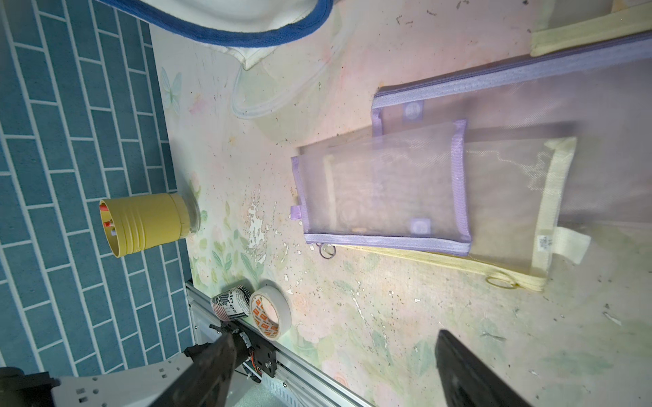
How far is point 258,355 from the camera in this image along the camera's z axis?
49.6 cm

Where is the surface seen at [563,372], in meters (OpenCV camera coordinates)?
(0.208, 0.133, 0.202)

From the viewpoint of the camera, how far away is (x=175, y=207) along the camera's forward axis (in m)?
0.525

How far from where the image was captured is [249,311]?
0.461 metres

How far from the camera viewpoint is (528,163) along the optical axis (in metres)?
0.190

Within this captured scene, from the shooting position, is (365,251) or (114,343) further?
(114,343)

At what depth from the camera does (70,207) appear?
496 millimetres

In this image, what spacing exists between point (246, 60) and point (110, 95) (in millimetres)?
414

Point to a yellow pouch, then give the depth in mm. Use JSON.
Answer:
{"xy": [511, 211], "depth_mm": 202}

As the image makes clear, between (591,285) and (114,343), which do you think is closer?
(591,285)

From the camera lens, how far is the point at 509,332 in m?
0.220

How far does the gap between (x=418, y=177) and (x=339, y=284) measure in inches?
7.21

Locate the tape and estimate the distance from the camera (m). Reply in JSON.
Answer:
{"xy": [261, 316], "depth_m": 0.440}

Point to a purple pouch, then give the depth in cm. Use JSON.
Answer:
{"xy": [381, 190], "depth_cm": 27.0}

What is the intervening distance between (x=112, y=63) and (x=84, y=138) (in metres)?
0.174

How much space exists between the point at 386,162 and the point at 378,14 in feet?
0.463

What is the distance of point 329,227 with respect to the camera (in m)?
0.322

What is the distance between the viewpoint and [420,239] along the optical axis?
254mm

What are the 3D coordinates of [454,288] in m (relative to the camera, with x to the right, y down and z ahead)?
(0.133, 0.077, 0.243)

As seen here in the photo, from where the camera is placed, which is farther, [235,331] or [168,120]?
[168,120]

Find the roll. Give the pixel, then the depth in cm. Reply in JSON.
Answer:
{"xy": [231, 302], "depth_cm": 46.9}
